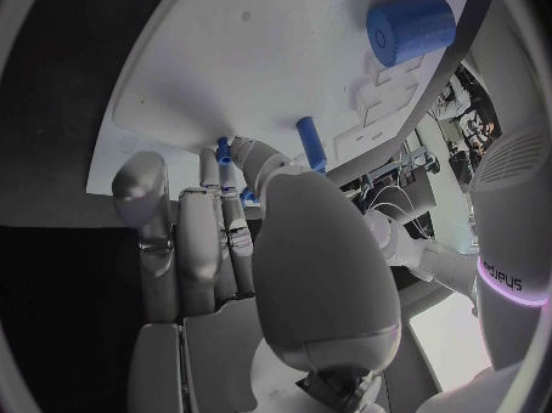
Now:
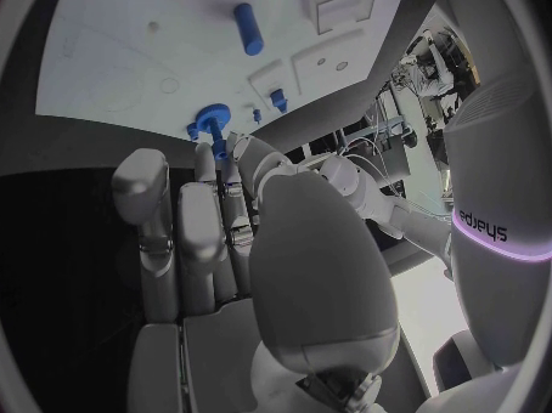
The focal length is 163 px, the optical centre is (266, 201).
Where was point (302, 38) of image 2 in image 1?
[346, 123]
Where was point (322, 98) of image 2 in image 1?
[355, 158]
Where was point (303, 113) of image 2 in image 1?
[336, 171]
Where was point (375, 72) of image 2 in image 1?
[404, 128]
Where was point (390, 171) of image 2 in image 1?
[416, 205]
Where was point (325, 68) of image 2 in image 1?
[362, 141]
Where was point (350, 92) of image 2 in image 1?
[380, 148]
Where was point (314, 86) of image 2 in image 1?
[350, 153]
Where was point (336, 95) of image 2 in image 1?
[367, 153]
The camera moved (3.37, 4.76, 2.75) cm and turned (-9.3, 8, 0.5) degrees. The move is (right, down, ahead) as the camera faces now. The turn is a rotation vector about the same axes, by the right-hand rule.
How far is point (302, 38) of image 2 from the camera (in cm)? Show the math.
In image 1: (346, 123)
Lens distortion: too large to triangulate
Depth by eye ≈ 16.0 cm
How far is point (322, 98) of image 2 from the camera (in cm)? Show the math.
In image 1: (355, 158)
Lens distortion: too large to triangulate
Depth by eye ≈ 34.7 cm
